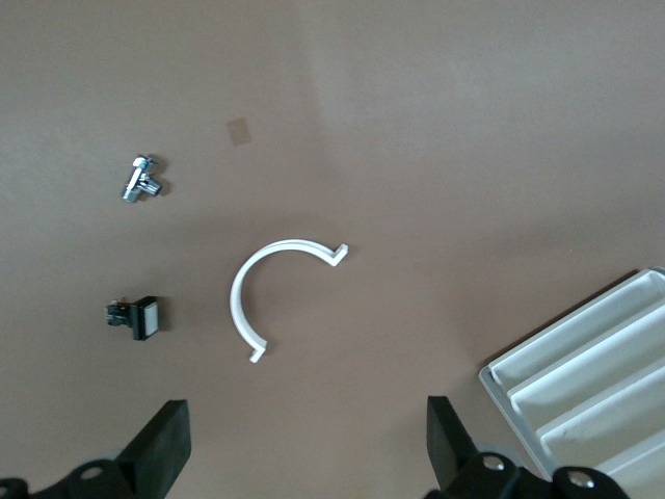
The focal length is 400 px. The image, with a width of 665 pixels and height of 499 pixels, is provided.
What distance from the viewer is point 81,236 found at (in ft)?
1.656

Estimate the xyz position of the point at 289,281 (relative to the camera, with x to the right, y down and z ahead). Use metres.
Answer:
(-0.061, 0.036, 0.530)

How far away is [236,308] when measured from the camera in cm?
51.8

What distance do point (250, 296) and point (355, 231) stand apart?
0.163 meters

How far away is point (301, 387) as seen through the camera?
1.869ft

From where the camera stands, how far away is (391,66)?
1.537 ft

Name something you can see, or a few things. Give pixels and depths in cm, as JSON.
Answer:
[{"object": "black-and-white switch", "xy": [134, 317], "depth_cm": 50.3}]

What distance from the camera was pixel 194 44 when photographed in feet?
1.493

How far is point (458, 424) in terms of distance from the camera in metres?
0.127

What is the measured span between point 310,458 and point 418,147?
0.472 meters

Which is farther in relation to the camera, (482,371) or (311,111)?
(482,371)

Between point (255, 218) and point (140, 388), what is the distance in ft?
0.963

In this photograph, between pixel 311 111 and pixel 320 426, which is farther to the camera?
pixel 320 426

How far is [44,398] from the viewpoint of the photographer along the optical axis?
0.558 m

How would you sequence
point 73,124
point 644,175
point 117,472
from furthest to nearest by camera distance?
1. point 644,175
2. point 73,124
3. point 117,472

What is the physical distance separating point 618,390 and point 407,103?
0.390 metres

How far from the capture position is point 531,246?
0.530 metres

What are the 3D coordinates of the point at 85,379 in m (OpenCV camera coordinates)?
(-0.347, 0.175, 0.554)
